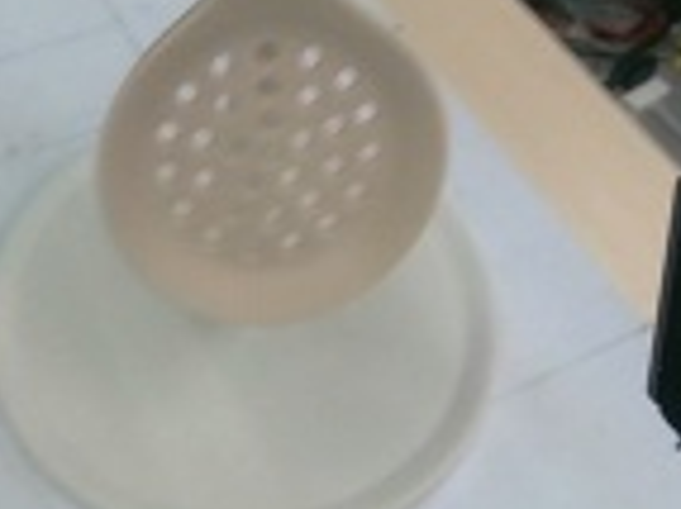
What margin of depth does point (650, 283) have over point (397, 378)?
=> Point (650, 283) is farther by 63 millimetres.
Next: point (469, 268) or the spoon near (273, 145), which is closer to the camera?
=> The spoon near (273, 145) is nearer.
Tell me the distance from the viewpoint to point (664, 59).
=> Close to 1531 millimetres.
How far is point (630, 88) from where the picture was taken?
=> Estimated at 1493 millimetres.
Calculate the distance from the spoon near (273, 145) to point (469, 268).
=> ~163 millimetres
